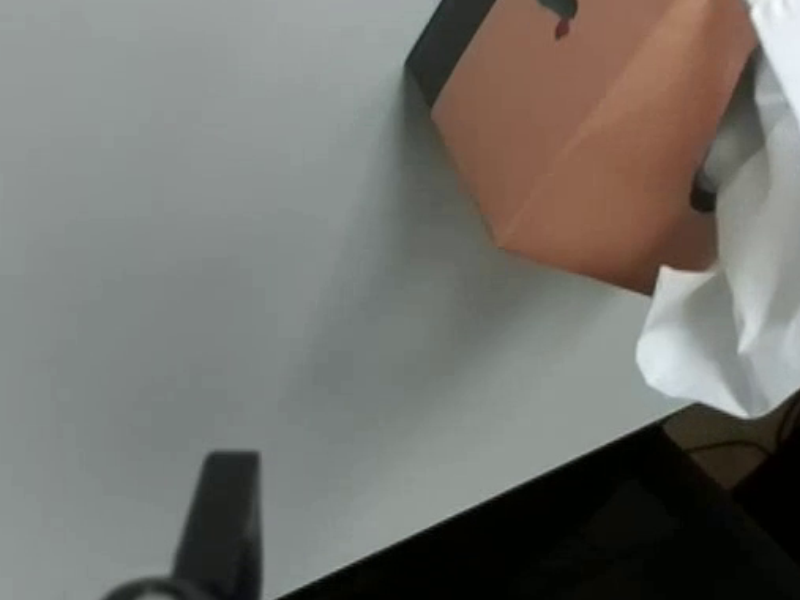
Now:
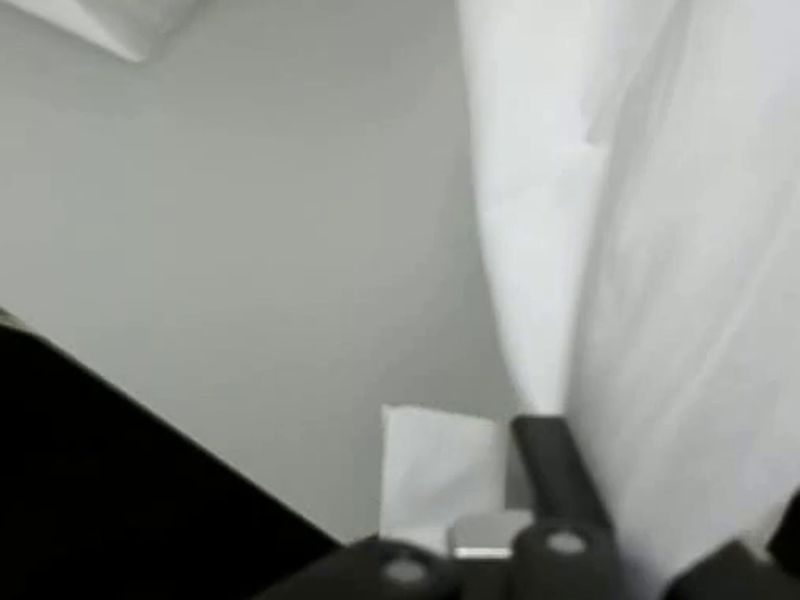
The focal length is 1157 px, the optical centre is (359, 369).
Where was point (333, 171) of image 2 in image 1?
out of view
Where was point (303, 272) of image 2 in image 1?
out of view
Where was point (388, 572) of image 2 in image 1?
on the gripper
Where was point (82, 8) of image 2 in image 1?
out of view
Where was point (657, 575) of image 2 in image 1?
on the gripper
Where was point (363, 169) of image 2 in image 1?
out of view
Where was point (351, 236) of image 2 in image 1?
out of view
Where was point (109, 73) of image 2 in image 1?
out of view
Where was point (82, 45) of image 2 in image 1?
out of view
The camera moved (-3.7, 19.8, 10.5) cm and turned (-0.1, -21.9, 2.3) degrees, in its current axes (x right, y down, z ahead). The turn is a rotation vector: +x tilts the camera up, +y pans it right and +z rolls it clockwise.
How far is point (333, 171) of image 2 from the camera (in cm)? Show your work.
Same point in image 1: out of view, so can't triangulate
Depth ≈ 55.1 cm
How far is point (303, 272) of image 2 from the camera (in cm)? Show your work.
Same point in image 1: out of view, so can't triangulate
Depth ≈ 59.5 cm
